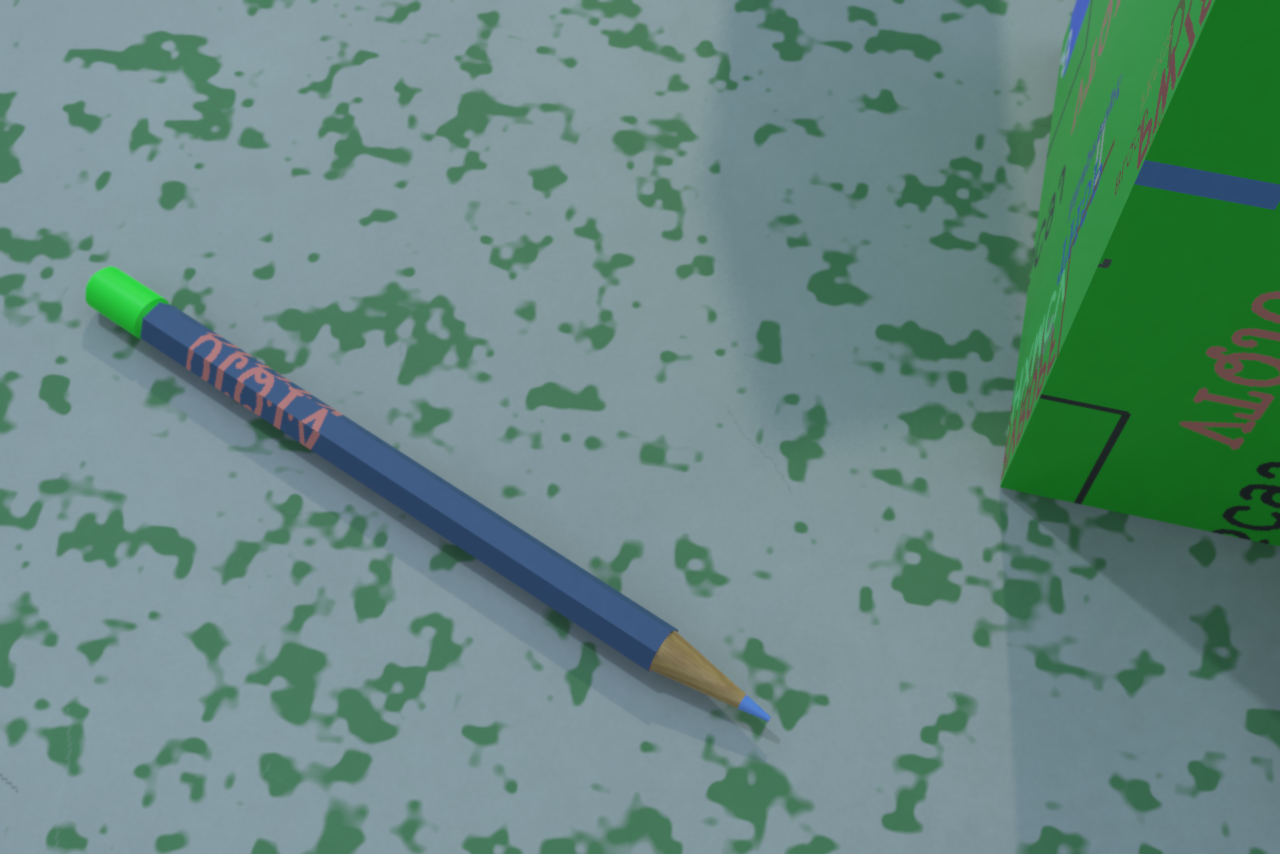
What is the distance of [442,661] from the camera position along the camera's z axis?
0.220 meters

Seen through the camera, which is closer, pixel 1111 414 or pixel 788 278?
pixel 1111 414

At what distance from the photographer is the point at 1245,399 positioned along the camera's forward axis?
199 mm

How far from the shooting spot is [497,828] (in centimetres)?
20.8

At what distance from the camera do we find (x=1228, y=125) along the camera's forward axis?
15.9cm

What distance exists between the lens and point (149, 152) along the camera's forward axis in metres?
0.270

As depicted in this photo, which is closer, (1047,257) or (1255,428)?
(1255,428)

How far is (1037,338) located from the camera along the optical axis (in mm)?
227

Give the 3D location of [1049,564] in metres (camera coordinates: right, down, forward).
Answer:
(0.063, 0.021, 0.228)

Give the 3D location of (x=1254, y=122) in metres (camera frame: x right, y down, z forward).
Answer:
(0.066, -0.033, 0.158)

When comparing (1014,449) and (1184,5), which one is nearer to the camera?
(1184,5)

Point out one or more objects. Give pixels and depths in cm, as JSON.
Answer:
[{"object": "pencil", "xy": [413, 488], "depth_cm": 22.7}]

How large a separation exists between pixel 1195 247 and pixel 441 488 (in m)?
0.113

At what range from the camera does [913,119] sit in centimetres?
27.4

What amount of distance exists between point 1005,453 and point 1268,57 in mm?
96

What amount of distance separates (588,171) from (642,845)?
12.2 cm

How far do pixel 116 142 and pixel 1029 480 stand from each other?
0.173 metres

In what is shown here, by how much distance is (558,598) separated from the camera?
0.718 feet
